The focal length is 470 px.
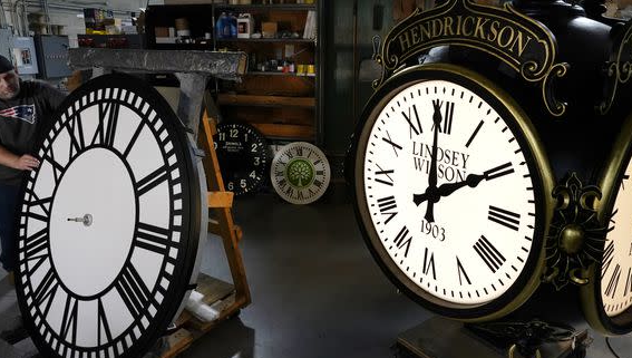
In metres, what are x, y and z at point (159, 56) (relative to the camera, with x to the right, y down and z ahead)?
(-0.57, -0.45, 1.75)

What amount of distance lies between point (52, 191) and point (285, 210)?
283 centimetres

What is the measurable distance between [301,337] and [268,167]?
2516 millimetres

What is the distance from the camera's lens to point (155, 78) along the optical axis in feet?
16.5

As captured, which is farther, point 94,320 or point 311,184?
point 311,184

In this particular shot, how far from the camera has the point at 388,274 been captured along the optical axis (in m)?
1.05

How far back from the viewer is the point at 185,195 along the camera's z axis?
127 centimetres

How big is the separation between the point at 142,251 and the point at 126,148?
0.31 meters

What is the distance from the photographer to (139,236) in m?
1.39

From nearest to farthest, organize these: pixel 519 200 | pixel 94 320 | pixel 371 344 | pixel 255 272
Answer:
pixel 519 200 → pixel 94 320 → pixel 371 344 → pixel 255 272

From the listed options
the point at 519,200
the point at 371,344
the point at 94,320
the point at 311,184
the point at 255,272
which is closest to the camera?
the point at 519,200

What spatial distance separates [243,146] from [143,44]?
72.7 inches

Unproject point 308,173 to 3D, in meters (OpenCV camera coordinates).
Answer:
(-0.07, -0.05, 4.53)

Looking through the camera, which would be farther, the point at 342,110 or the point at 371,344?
the point at 342,110

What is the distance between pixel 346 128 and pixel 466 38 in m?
4.15

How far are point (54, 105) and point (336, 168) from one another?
2.86 metres

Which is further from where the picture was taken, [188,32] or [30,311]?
[188,32]

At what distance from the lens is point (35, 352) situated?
6.68ft

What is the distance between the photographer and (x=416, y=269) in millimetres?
1003

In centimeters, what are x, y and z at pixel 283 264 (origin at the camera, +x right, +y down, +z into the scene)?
(-22, 59, 324)

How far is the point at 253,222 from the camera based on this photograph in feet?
13.3

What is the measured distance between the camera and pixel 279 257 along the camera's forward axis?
133 inches

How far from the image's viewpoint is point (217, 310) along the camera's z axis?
2456mm
